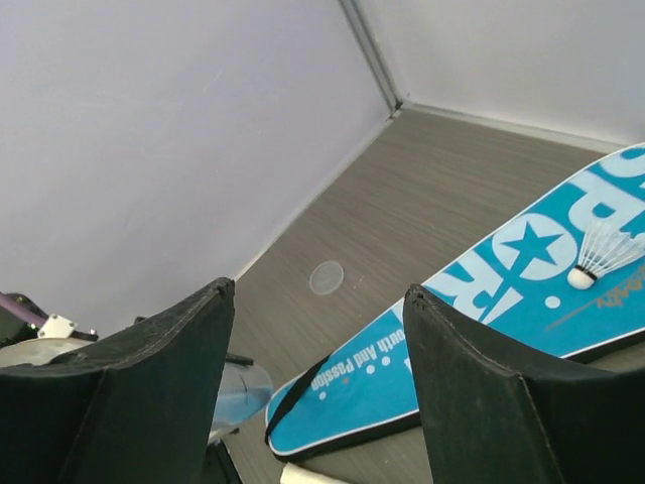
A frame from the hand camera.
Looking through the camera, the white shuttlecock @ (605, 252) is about 43.9 cm away.
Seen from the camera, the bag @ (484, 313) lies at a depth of 50.8 cm.
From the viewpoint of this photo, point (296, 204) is 91.9 cm away.
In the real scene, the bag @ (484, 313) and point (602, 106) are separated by 34.7 cm, point to point.
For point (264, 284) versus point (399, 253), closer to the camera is point (399, 253).
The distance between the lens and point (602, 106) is 55.7 cm.
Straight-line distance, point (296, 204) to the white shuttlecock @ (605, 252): 62.0 cm.
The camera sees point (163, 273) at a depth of 81.3 cm.
